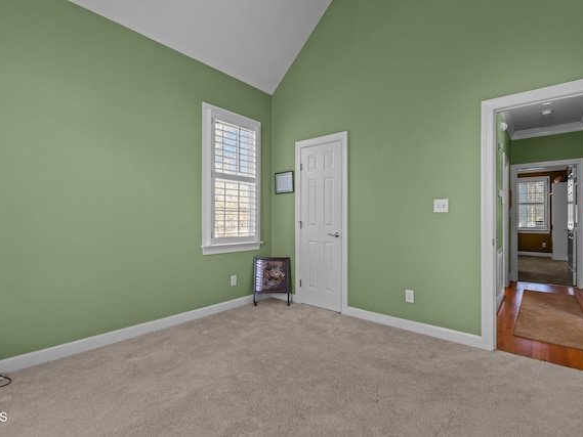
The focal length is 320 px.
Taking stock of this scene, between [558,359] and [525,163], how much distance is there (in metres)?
4.48

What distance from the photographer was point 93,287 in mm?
2793

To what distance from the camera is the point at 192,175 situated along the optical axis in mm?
3495

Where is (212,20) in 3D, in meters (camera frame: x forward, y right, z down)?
(3.27, -0.79, -2.00)

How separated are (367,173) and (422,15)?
157 centimetres

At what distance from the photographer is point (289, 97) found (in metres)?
4.21

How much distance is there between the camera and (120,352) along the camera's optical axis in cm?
268

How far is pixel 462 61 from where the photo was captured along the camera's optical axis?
2786 mm

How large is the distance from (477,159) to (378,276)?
4.83ft

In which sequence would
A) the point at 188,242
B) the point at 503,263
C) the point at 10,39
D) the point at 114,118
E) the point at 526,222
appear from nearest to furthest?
1. the point at 10,39
2. the point at 114,118
3. the point at 188,242
4. the point at 503,263
5. the point at 526,222

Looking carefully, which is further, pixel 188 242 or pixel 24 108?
pixel 188 242

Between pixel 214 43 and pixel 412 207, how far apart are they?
2.70 m

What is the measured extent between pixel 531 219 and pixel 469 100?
8.44 metres

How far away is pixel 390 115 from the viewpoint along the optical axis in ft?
10.7

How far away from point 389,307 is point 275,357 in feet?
4.48

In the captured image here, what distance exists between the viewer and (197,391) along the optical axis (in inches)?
81.6

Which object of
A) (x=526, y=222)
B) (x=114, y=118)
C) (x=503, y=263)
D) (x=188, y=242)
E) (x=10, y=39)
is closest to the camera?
(x=10, y=39)

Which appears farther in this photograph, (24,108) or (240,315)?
(240,315)

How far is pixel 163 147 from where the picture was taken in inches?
128

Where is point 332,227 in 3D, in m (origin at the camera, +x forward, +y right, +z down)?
(3.79, 0.49, 0.11)

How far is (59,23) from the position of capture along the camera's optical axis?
2589mm

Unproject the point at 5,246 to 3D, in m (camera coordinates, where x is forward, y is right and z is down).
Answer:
(2.37, -2.05, 0.20)

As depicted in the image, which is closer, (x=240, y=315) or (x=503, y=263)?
(x=240, y=315)
